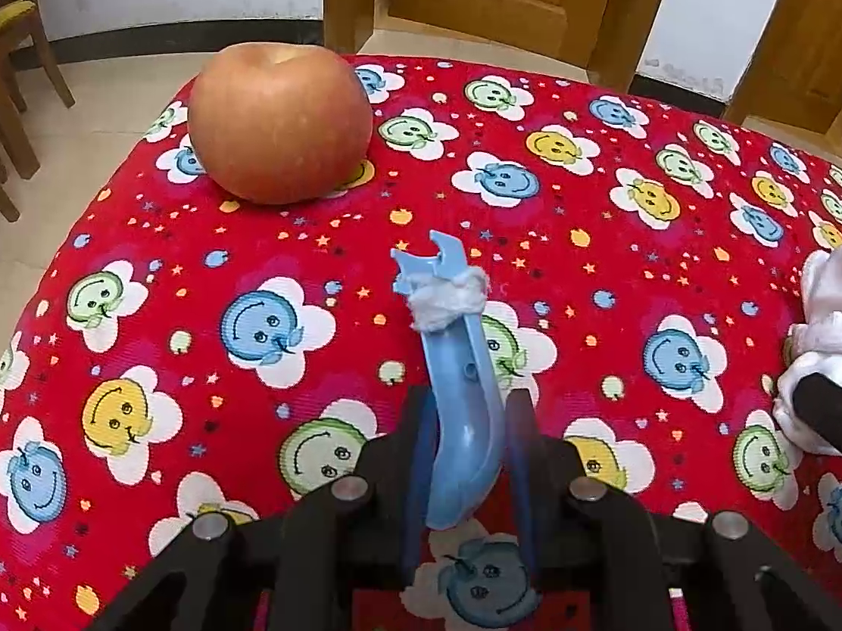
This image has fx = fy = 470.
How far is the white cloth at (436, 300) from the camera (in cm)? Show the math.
Real size ≈ 2.2 cm
Edges: (408, 305), (487, 294)
Size in pixels = √((487 - 408)² + (305 - 294)²) = 80 px
Depth = focal length × real size / size in pixels = 470 × 2.2 / 80 = 12.9 cm
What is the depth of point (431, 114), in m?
0.231
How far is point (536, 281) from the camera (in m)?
0.172
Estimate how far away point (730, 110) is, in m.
1.336
